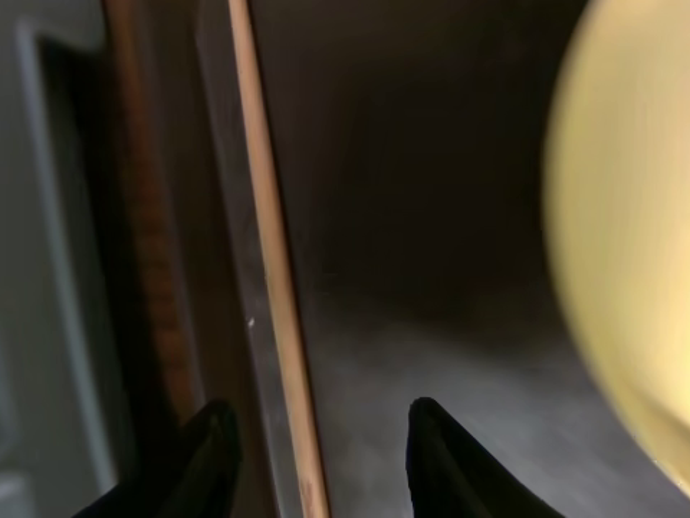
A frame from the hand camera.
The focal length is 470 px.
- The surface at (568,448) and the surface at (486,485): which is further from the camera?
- the surface at (568,448)
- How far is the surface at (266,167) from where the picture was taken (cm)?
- about 13.8cm
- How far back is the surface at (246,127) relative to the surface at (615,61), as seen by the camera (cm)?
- about 3.2cm
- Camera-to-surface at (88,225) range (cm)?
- about 13.6cm
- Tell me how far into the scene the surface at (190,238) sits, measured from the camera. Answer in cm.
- about 14.4cm
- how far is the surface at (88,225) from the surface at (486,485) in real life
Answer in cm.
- about 12.7cm
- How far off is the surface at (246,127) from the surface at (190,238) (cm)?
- about 3.8cm
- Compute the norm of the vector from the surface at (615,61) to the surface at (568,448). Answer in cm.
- about 9.5cm
